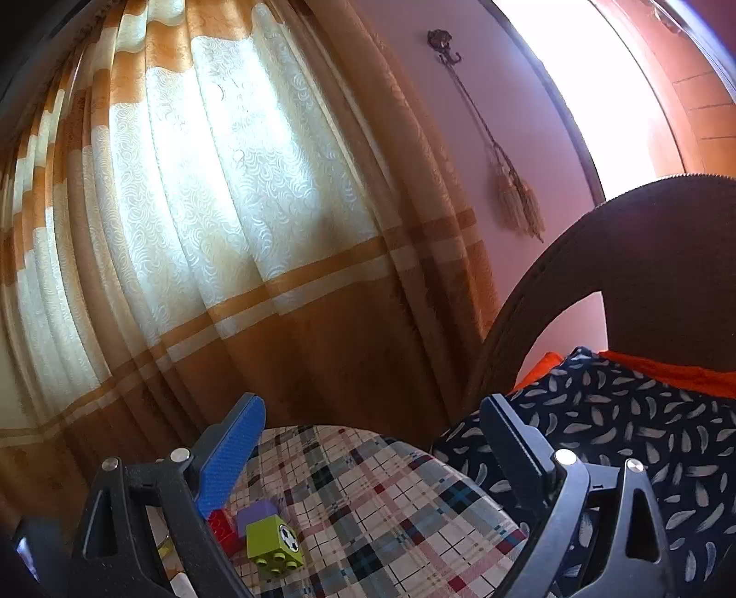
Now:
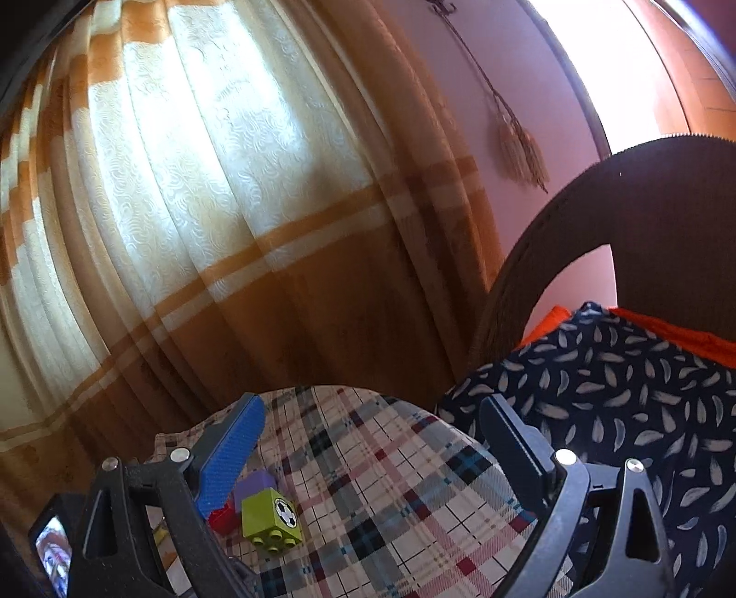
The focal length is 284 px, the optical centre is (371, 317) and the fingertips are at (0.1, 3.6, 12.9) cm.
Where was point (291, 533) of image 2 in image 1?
[293, 556]
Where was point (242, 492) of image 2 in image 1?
[246, 518]
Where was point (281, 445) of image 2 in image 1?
[284, 478]
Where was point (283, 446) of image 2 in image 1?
[286, 479]
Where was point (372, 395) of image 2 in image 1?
[372, 435]
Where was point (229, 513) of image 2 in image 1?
[233, 537]
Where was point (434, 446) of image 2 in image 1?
[429, 481]
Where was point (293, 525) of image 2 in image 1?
[295, 550]
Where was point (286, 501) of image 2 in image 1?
[289, 528]
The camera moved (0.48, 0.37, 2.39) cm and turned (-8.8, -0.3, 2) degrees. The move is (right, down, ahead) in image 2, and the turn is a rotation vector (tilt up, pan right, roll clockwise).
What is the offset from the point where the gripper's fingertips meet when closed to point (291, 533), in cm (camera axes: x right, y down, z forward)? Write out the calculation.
Same point in image 1: (293, 556)
Lens distortion: too large to triangulate
Estimated depth ≈ 14.8 cm
Right of the camera ≈ -5.5 cm
Down from the camera ≈ 14.9 cm
Offset = (right, down, depth) - fingertips = (-5.5, 14.9, 14.8) - (0.1, 3.6, 12.9) = (-5.6, 11.3, 1.9) cm
Between the fingers? no
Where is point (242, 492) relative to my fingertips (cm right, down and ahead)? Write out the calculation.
Same point in image 1: (246, 518)
Lens distortion: too large to triangulate
Estimated depth ≈ 19.2 cm
Right of the camera ≈ -11.2 cm
Down from the camera ≈ 15.1 cm
Offset = (right, down, depth) - fingertips = (-11.2, 15.1, 19.2) - (0.1, 3.6, 12.9) = (-11.3, 11.5, 6.3) cm
Between the fingers? no
